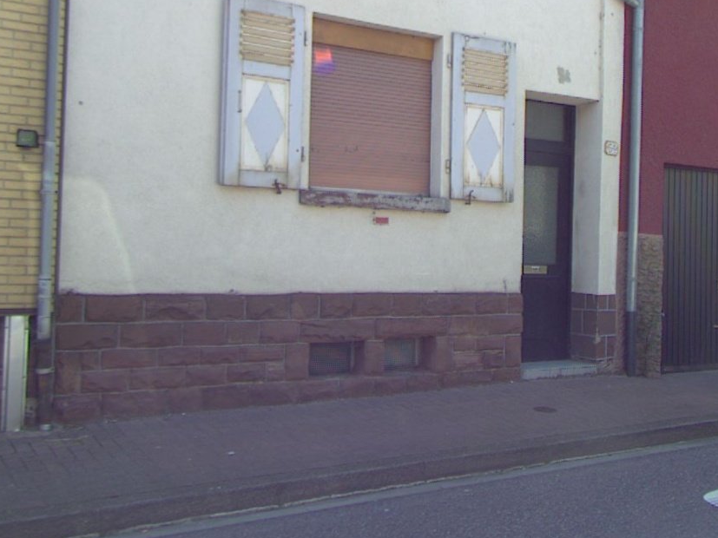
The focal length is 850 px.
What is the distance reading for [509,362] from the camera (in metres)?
7.98

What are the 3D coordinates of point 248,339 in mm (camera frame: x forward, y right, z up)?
(6679, -853, -518)

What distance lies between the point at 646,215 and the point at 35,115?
237 inches

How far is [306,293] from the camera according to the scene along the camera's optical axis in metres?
6.89

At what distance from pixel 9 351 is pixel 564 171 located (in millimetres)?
5528

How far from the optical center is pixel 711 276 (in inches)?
382

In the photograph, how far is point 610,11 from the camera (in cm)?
851

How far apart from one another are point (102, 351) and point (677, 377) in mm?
5532

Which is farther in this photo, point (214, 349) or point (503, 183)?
point (503, 183)

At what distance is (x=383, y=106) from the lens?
24.4 ft

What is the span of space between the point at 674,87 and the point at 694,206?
1352mm

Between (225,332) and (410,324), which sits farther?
(410,324)

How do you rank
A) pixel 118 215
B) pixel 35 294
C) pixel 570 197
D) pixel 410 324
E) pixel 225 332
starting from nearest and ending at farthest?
pixel 35 294 → pixel 118 215 → pixel 225 332 → pixel 410 324 → pixel 570 197

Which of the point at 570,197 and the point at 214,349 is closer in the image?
the point at 214,349

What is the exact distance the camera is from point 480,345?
25.6ft

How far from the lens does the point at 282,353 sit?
676 centimetres

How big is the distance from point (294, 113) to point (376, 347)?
79.1 inches

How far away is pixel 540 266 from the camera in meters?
8.70

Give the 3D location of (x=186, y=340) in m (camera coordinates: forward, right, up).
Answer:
(6.43, -1.29, -0.51)

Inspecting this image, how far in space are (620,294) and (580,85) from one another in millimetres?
2058

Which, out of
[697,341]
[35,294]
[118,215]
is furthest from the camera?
[697,341]

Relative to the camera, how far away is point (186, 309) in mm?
6382

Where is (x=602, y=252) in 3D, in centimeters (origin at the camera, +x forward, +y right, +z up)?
(851, 243, 16)
